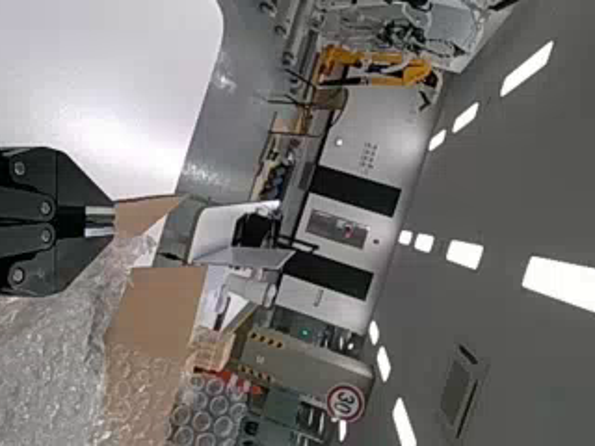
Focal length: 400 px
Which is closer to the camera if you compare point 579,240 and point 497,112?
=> Point 579,240
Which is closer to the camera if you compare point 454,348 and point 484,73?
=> Point 454,348
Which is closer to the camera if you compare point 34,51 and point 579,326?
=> Point 34,51
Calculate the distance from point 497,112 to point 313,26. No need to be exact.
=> 3.0 meters
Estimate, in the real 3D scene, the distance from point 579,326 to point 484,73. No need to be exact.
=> 5.8 meters
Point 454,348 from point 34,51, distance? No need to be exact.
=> 5.0 meters
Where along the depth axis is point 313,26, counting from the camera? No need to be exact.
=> 4.7 meters
